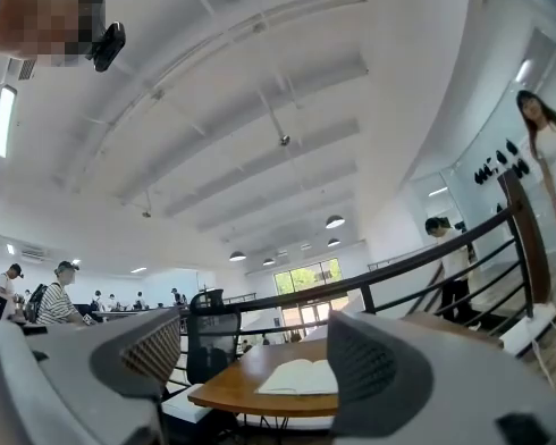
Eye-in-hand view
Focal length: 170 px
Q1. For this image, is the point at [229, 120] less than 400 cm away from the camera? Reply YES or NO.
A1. YES.

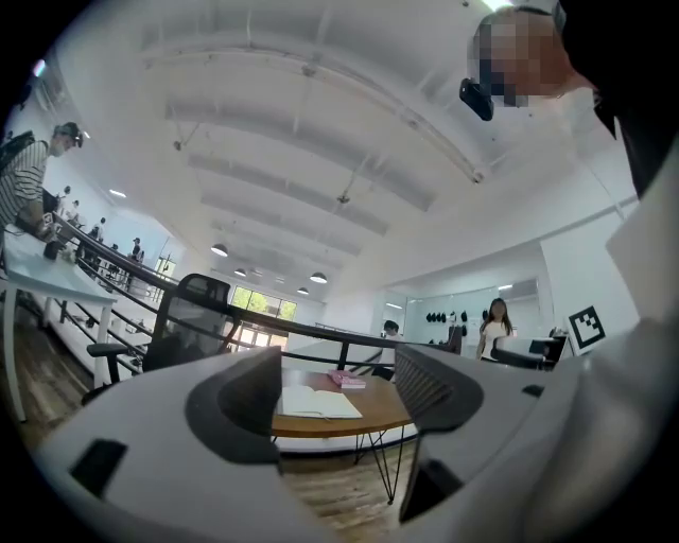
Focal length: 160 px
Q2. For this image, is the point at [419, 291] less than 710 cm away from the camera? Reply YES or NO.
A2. YES.

